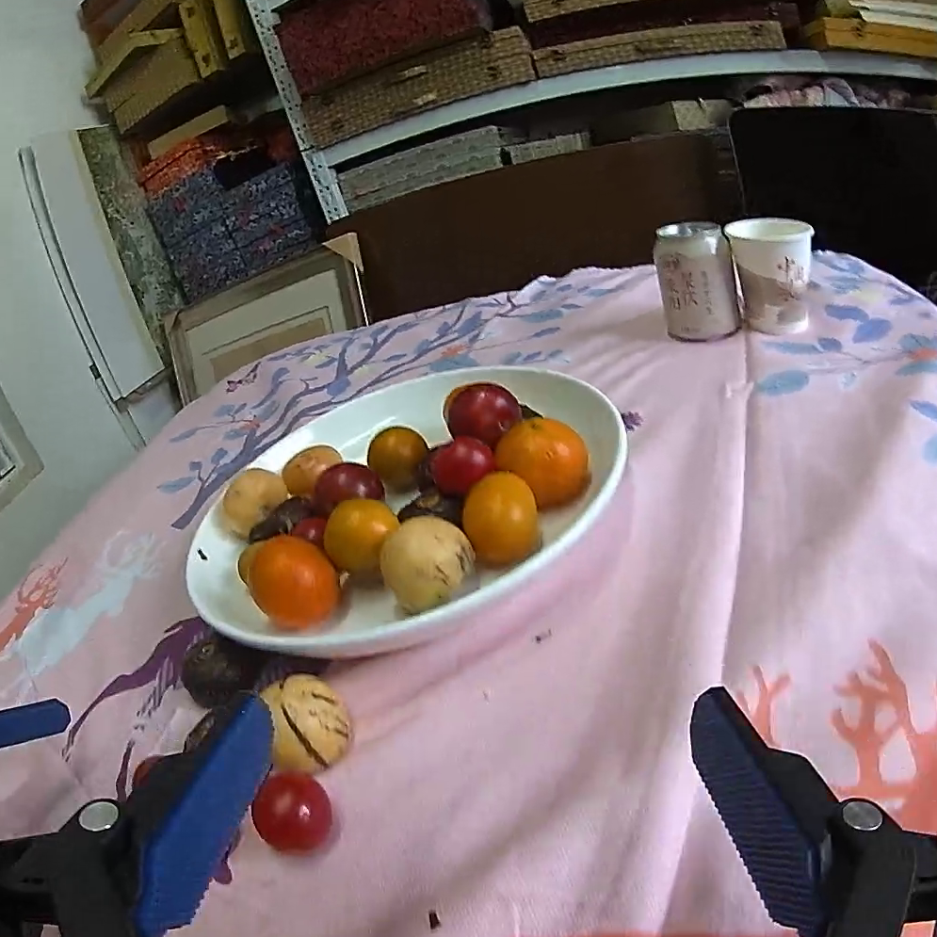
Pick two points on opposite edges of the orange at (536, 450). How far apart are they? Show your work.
Actual size ≈ 4.7 cm
Endpoints: (512, 427), (580, 492)
Apparent size = √((580 − 512)² + (492 − 427)²) = 94 px
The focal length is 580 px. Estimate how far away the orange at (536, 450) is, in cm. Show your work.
Depth = focal length × actual size ÷ apparent size = 580 × 4.7 ÷ 94 = 29.0 cm
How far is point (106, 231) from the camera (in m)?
1.218
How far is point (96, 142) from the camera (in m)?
1.094
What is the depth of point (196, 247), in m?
1.395
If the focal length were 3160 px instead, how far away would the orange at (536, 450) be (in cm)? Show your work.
Depth = focal length × actual size ÷ apparent size = 3160 × 4.7 ÷ 94 = 158.0 cm
